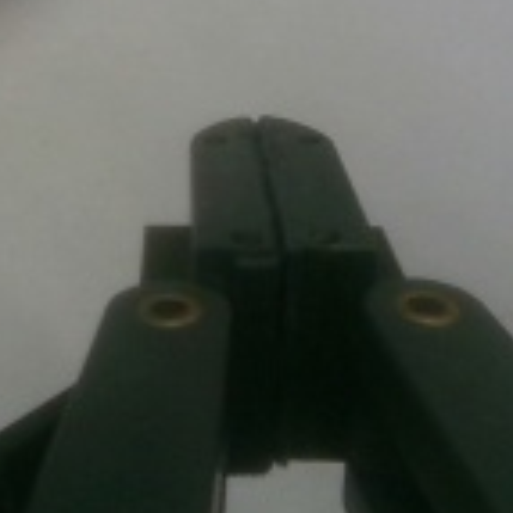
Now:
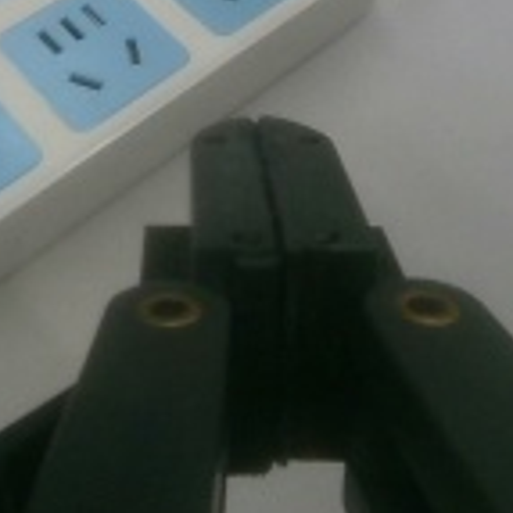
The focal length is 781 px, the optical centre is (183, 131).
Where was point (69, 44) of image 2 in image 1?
out of view
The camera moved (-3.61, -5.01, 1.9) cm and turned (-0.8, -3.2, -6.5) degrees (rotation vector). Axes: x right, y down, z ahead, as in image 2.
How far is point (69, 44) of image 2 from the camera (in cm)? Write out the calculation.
Match in image 1: out of view, so can't triangulate
Estimated depth: about 18.0 cm
